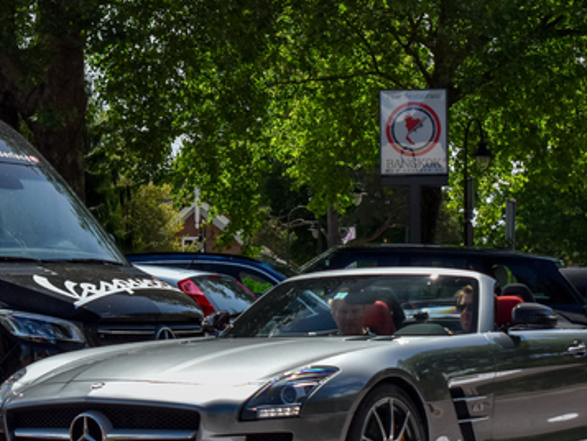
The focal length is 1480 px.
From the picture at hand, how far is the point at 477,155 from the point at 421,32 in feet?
11.2

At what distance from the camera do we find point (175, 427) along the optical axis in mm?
6935

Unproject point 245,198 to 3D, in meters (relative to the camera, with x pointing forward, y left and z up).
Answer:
(36.37, 1.18, 0.55)

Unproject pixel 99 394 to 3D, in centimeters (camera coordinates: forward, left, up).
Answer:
(708, 94, -84)

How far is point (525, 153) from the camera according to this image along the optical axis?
36935 mm

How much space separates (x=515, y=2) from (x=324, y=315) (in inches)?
899

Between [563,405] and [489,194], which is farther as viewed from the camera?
[489,194]

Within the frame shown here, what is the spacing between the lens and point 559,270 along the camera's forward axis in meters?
16.0

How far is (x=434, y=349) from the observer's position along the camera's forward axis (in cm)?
781

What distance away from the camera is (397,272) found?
27.9ft

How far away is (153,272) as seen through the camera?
1649 cm

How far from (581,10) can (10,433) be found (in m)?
25.8

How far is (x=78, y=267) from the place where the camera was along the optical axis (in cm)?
1096

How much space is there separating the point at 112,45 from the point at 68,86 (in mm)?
1137

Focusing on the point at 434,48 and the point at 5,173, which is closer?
the point at 5,173

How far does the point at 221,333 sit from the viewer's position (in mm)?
8777

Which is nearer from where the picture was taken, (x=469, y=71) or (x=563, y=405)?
(x=563, y=405)

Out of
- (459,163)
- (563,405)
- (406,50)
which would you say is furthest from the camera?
(459,163)

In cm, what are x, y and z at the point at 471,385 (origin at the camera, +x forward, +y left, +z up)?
(793, -95, -89)

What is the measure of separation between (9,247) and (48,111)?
403 inches

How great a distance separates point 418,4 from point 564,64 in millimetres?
9379

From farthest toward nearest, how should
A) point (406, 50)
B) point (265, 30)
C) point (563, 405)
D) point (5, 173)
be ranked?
point (406, 50) → point (265, 30) → point (5, 173) → point (563, 405)

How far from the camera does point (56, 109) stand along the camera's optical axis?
69.1 feet
